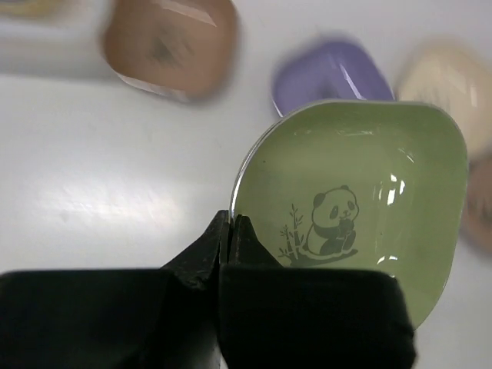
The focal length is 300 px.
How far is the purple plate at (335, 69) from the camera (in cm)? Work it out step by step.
Real size ≈ 13.5 cm
Edges: (274, 82), (376, 67)
Apparent size = sqrt((376 - 274)^2 + (82 - 67)^2) = 103 px
Distance from the camera = focal length * real size / apparent size = 300 * 13.5 / 103 = 39.3 cm
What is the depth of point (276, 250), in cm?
16.4
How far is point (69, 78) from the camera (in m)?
0.34
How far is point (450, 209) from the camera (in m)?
0.18
